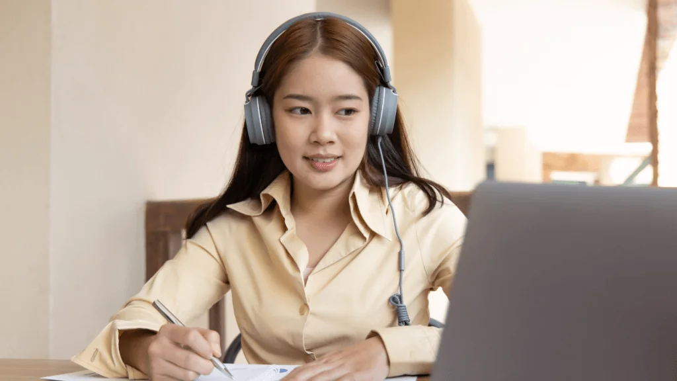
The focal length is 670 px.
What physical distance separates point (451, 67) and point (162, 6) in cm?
357

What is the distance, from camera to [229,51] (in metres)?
2.56

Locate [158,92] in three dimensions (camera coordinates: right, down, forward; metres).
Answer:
(-0.55, -0.30, 2.05)

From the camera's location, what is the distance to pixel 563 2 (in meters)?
5.73

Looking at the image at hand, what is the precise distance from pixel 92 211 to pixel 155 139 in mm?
369

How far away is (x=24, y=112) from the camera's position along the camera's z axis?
1.57m

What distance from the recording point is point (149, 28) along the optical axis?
198cm

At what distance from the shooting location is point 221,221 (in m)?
1.36

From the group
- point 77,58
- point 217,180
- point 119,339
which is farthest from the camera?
point 217,180

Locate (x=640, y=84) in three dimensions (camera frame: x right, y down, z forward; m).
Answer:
(3.85, -1.34, 8.50)

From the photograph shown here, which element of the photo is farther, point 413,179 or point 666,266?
point 413,179

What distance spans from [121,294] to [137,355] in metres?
0.94

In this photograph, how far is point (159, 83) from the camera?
6.73 ft

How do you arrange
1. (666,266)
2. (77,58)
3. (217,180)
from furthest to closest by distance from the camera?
(217,180), (77,58), (666,266)

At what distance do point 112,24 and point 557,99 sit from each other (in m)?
9.51

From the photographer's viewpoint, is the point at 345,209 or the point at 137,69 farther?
the point at 137,69

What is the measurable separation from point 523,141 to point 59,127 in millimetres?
12672

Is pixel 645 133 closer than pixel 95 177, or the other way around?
pixel 95 177

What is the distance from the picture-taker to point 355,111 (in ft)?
4.10

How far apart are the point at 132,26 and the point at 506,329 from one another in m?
1.68

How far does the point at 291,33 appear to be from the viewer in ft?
4.15

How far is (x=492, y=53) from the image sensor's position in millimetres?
7605

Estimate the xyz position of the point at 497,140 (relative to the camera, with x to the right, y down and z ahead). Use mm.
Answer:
(3286, -1031, 13781)
